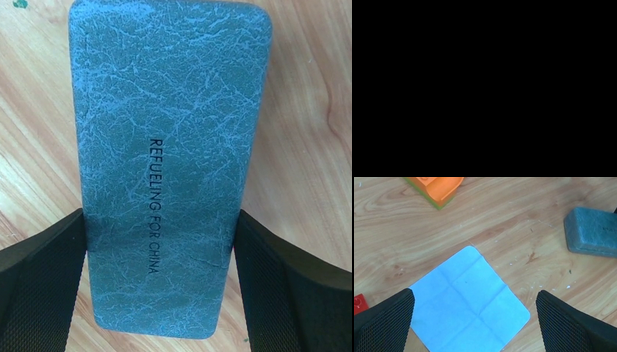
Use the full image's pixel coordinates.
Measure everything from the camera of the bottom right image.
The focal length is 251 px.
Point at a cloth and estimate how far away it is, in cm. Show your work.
Location: (470, 306)
Edge pixels: (425, 346), (503, 281)
Span in the image = √((503 − 425)² + (346 − 281)²) = 102 px
Real span ≈ 13.4 cm
Distance = focal length × real span ÷ span in the image = 251 × 13.4 ÷ 102 = 33.0 cm
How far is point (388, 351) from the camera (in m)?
0.108
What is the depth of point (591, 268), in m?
0.400
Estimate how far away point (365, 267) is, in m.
0.312
